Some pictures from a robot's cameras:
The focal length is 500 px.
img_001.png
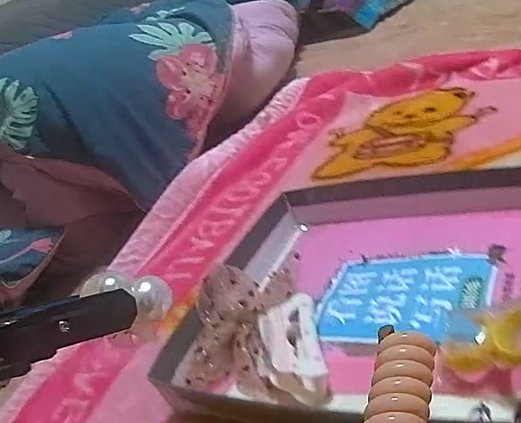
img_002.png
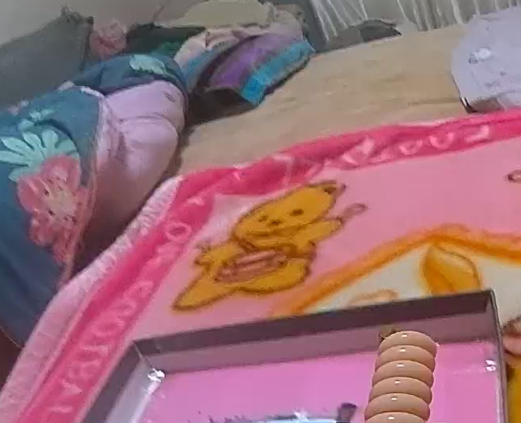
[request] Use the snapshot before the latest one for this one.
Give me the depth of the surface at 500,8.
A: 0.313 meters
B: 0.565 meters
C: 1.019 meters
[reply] C: 1.019 meters
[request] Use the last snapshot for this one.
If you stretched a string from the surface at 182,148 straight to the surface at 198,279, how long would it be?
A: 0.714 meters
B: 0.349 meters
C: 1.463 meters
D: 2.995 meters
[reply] A: 0.714 meters
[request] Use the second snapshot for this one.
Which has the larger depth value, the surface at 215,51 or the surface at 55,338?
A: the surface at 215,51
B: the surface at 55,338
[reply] A: the surface at 215,51
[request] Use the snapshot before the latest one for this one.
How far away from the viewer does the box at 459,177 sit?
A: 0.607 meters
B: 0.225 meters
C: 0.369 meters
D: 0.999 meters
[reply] C: 0.369 meters
